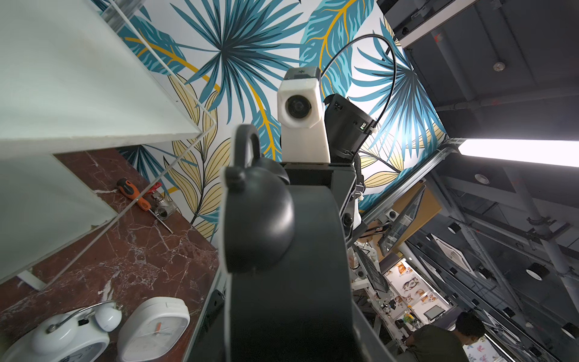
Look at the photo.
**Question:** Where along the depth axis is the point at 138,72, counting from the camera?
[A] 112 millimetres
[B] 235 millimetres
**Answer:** [B] 235 millimetres

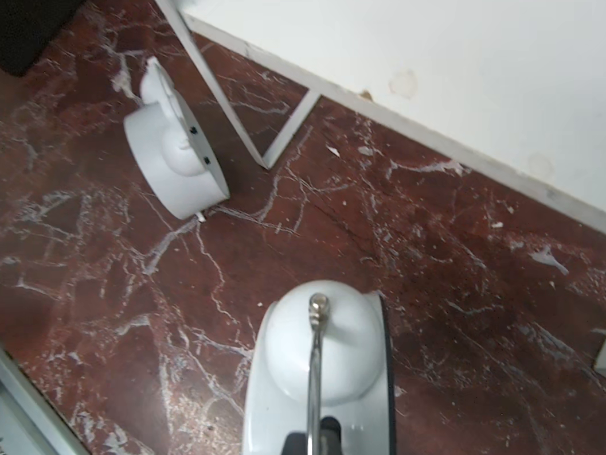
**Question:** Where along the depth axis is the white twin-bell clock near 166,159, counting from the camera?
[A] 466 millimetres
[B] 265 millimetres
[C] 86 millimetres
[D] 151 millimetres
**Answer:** [B] 265 millimetres

